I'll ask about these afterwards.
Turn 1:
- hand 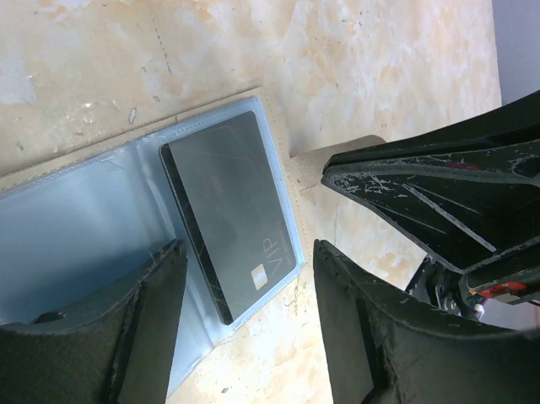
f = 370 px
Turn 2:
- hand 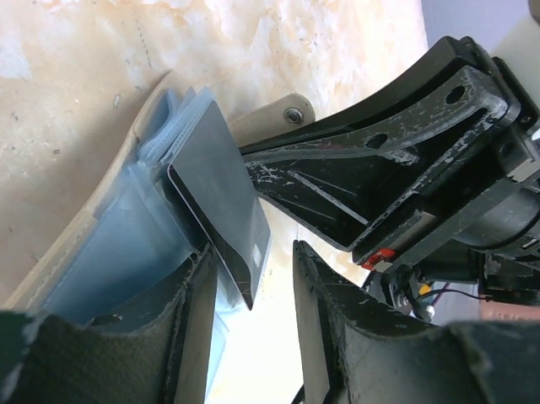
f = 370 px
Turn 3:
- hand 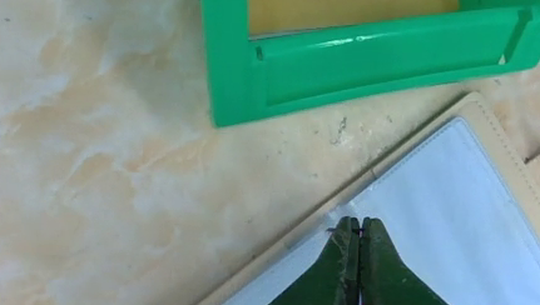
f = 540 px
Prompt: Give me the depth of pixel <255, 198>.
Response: 0.196 m

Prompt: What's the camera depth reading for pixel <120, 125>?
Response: 0.188 m

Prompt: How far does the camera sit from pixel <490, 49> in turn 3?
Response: 0.178 m

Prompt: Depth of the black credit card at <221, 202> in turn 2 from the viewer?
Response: 0.152 m

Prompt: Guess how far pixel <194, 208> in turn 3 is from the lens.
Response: 0.192 m

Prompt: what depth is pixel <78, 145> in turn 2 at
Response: 0.140 m

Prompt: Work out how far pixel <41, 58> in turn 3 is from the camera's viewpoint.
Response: 0.184 m

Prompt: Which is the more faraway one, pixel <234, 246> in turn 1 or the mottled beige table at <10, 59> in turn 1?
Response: pixel <234, 246> in turn 1

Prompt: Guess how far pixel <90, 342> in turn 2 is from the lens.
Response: 0.042 m

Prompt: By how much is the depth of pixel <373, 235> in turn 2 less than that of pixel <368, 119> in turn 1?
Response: 0.086 m

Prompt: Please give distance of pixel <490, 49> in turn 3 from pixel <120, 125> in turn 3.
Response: 0.127 m

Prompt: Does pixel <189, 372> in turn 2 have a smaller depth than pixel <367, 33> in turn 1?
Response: yes

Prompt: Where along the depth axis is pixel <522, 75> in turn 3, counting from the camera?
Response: 0.222 m

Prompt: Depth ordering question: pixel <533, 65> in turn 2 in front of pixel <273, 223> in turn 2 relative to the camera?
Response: yes

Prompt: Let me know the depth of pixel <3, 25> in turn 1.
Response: 0.106 m

